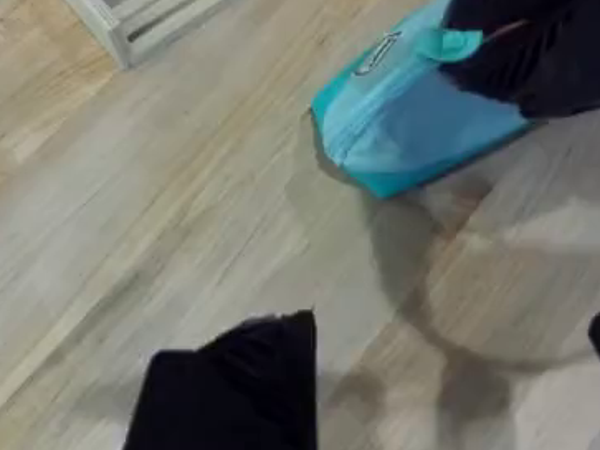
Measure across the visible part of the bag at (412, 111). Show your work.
Real size ≈ 8.3 cm
Edge pixels: (375, 47), (447, 172)
Size in the image = √((447 − 375)² + (172 − 47)²) = 144 px
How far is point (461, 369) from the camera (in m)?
0.35
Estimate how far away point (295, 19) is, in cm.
39.4
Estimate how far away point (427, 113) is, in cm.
31.6
